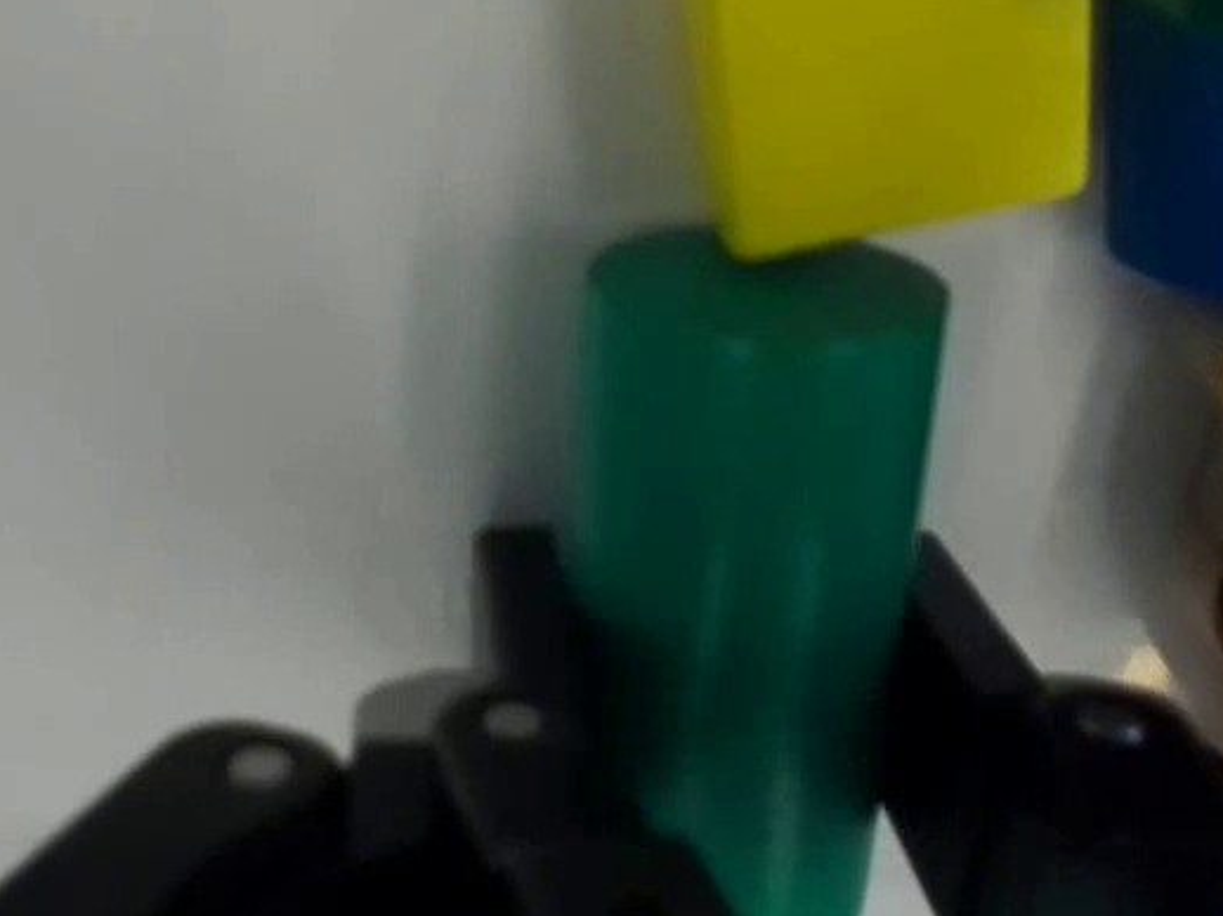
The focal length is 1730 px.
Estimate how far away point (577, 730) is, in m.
0.128
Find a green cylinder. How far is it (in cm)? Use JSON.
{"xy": [759, 381], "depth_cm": 13.5}
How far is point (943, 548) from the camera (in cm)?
16.0
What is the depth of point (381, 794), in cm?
12.7
